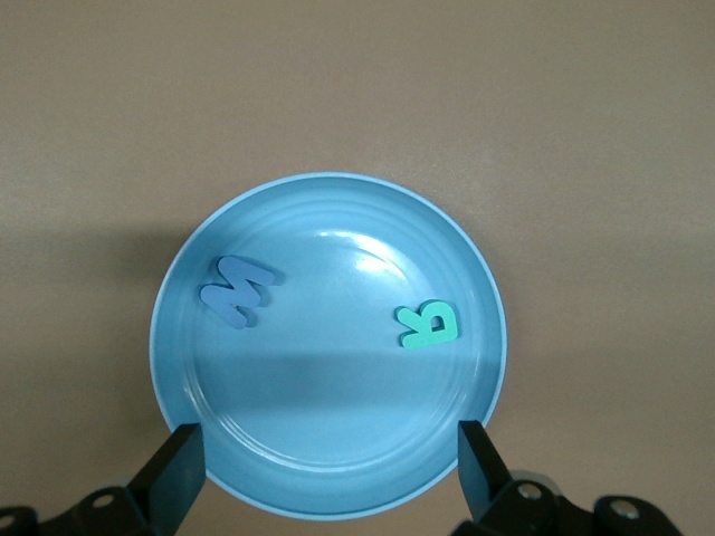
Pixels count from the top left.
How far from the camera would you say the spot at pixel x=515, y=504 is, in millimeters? ~99 millimeters
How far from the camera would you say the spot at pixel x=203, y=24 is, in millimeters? ~242 millimeters
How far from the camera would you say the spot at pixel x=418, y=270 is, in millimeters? ~258 millimeters
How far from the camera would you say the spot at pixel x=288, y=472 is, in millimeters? ~260 millimeters
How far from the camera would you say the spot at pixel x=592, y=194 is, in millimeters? ~269 millimeters
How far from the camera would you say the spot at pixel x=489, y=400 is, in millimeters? ~248 millimeters
